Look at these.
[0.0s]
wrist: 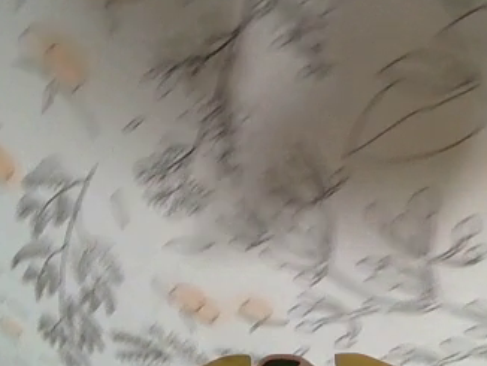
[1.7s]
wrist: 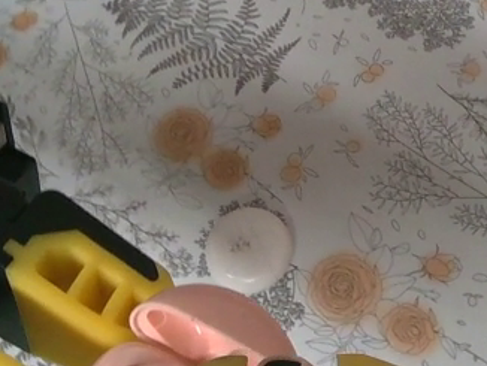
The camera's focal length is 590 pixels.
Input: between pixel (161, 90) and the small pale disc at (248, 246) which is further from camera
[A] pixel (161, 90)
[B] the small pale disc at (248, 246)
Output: A
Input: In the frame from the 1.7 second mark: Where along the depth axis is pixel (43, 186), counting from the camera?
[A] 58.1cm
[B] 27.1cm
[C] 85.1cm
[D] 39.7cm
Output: D
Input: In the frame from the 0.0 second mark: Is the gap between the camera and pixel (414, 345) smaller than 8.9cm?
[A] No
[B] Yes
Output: A
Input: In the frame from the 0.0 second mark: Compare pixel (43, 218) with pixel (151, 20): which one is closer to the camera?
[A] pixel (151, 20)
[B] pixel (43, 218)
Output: A
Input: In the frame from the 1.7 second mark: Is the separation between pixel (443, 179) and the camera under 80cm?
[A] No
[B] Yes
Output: B
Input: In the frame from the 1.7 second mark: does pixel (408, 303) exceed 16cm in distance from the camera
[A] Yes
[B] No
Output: A
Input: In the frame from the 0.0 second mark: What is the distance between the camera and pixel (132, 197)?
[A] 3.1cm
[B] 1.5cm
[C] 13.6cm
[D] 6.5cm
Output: C
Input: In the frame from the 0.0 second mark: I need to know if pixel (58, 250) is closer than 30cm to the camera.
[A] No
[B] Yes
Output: B
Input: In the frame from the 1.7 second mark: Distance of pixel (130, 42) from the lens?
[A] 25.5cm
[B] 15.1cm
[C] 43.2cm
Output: C
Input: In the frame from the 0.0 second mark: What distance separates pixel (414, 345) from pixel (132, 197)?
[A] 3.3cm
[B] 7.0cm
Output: B
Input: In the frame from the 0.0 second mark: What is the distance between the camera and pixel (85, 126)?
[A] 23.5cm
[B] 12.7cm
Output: B
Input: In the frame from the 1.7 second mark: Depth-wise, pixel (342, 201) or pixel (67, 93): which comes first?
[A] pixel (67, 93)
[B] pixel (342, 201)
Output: B
